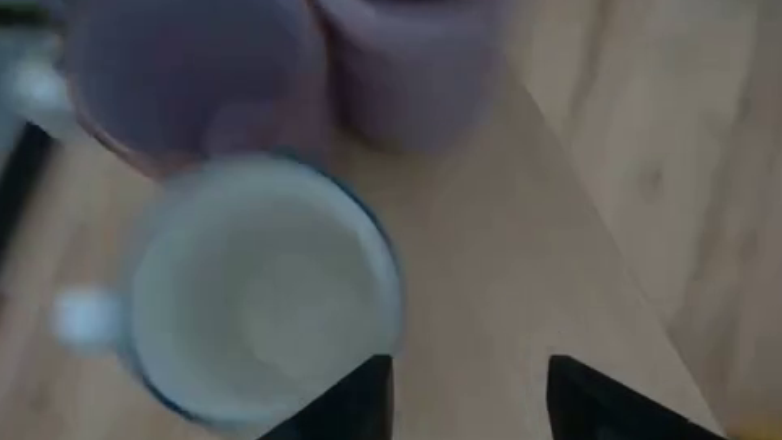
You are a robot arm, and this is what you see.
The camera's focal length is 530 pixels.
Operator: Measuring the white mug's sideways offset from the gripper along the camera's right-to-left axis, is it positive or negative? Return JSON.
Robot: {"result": "positive"}
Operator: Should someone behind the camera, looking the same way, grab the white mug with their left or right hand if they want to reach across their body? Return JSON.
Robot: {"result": "right"}
